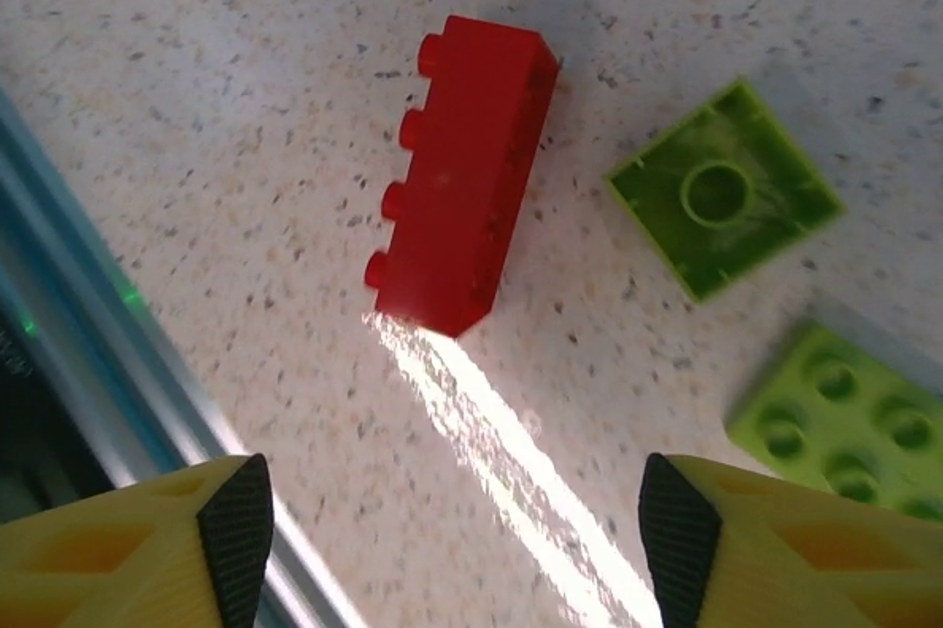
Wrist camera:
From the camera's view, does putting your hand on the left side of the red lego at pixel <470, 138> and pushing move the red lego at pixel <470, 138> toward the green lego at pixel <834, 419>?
Yes

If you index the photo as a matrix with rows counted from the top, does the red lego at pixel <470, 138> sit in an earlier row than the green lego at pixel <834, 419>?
Yes

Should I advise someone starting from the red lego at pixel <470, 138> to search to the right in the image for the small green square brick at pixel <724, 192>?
Yes

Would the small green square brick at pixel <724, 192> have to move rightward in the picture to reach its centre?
No

